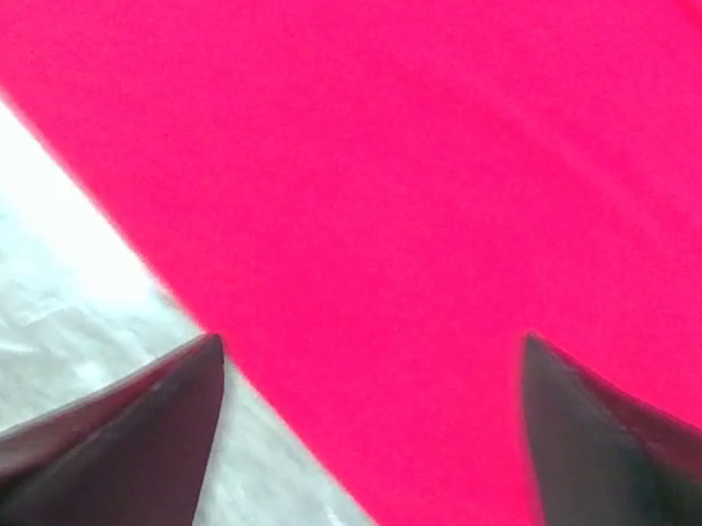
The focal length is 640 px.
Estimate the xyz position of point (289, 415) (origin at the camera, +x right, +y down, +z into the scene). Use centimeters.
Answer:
(-2.8, 7.1, 29.9)

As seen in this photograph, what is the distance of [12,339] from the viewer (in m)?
0.303

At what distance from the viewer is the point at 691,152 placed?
11.71 inches

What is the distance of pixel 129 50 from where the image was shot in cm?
30.1

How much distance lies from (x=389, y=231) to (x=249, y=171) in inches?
2.79

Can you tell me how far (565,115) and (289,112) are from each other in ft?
0.428

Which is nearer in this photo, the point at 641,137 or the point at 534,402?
the point at 534,402

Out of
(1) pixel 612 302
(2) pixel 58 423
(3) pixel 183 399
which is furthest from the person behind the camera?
(1) pixel 612 302

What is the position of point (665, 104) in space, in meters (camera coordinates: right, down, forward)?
(0.152, -0.077, 0.298)

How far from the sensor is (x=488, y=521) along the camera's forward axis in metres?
0.297

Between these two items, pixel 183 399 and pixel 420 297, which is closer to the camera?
pixel 183 399

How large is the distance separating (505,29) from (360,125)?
0.271 feet

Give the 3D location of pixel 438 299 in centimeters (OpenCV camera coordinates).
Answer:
(4.1, 1.7, 29.8)

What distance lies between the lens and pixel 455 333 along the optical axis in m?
0.298

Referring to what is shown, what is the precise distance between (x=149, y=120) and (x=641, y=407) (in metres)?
0.262

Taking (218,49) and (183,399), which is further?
(218,49)

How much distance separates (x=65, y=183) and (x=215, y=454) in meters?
0.144

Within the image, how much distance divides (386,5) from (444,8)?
1.08 inches

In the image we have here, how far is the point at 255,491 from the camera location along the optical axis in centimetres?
30.1

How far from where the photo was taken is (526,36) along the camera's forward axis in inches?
11.71

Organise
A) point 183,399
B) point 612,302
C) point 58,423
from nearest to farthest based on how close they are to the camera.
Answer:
point 58,423, point 183,399, point 612,302

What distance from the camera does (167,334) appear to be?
11.89 inches

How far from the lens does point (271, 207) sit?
300mm
